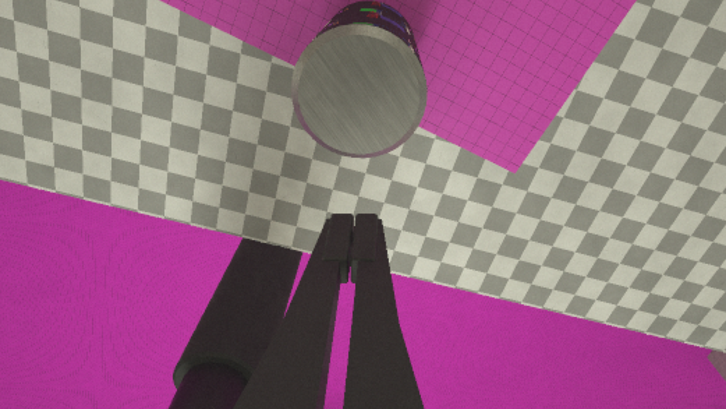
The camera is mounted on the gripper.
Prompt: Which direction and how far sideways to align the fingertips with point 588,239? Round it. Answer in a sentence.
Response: The lateral offset of point 588,239 from the gripper fingertips is 19 cm to the right.

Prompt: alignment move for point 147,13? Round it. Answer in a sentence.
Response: The end effector points straight at point 147,13 after shifting 16 cm to the left and 5 cm up.

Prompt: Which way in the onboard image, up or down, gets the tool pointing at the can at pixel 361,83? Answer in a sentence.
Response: In the wrist camera image, pointing straight at the can at pixel 361,83 requires the gripper to move up.

